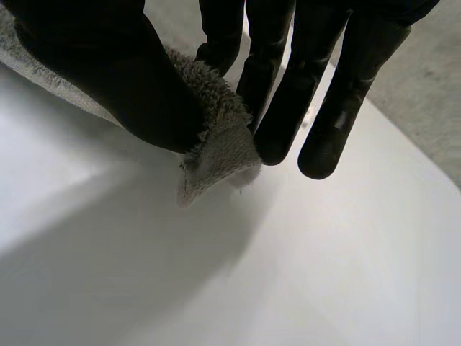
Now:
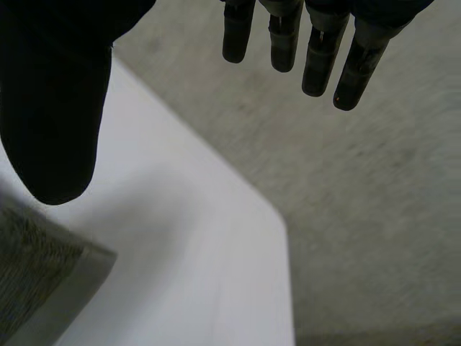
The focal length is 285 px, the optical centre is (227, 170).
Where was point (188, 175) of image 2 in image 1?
[375, 137]
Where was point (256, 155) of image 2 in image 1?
[438, 124]
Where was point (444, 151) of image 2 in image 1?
out of view
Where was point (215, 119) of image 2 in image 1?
[394, 88]
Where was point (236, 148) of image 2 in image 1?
[415, 117]
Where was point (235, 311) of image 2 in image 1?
[435, 253]
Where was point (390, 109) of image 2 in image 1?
out of view
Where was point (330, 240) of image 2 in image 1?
out of view
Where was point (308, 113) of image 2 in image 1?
out of view
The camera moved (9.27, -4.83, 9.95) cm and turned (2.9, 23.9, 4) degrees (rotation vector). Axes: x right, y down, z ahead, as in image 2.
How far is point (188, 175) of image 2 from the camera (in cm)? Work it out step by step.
Same point in image 1: (375, 137)
Lens distortion: small
Without the rotation = (375, 137) rotated by (-2.9, -23.9, -4) degrees = (243, 149)
Parallax in x = 243 - 188 = 55 px
Pixels from centre = 243 - 227 = 16 px
Depth = (focal length × move right - pixels from centre × move ahead) / parallax = (285 × 9.27 - 16 × 9.95) / 55 = (2641.95 - 159.2) / 55 = 2482.75 / 55 = 45.1 cm
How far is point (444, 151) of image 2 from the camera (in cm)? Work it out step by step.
Same point in image 1: out of view, so can't triangulate
Depth by eye ≈ 53.5 cm
